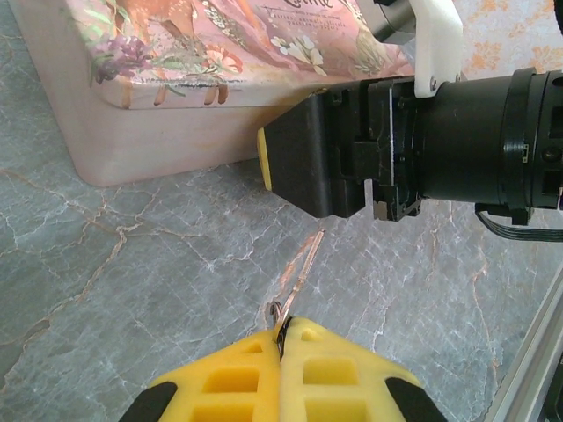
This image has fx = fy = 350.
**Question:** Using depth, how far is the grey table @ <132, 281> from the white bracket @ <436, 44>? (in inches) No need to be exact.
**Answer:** 7

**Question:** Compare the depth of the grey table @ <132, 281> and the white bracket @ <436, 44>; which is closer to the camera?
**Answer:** white bracket

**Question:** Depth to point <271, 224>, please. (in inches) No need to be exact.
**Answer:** 10

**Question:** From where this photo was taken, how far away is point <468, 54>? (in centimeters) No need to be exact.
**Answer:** 65

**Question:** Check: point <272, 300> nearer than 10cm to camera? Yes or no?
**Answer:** no

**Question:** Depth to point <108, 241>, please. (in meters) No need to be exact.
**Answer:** 0.18

